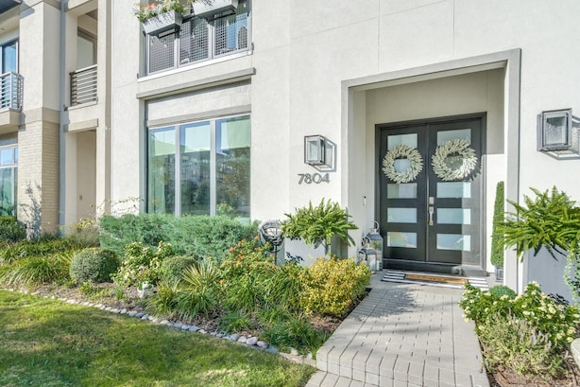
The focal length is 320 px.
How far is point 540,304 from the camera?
3103 mm

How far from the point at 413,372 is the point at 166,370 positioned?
91.6 inches

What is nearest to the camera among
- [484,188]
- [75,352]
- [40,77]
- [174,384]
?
[174,384]

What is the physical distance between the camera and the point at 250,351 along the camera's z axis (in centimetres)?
344

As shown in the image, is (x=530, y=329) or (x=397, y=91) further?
(x=397, y=91)

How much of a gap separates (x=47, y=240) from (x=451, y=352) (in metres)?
10.3

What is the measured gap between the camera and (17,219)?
34.0 feet

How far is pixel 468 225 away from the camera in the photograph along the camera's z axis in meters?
6.14

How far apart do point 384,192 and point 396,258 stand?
4.56 ft

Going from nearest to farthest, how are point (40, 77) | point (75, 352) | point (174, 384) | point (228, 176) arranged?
point (174, 384) < point (75, 352) < point (228, 176) < point (40, 77)

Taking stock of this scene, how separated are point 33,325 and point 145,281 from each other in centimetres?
151

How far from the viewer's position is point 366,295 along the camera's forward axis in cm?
490

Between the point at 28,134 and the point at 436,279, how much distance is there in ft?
39.6

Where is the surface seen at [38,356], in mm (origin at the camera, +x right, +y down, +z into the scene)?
(-2702, 1743, 3388)

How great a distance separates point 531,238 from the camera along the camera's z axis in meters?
3.62

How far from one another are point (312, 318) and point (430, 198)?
145 inches

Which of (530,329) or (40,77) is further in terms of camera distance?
(40,77)

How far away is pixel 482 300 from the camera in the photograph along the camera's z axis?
334cm

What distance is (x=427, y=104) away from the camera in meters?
6.27

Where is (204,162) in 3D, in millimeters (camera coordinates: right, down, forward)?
(-1990, -725, 7363)

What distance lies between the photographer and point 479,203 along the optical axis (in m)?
6.06

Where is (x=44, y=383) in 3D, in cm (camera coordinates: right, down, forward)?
(-227, 175, 292)

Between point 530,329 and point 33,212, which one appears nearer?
point 530,329
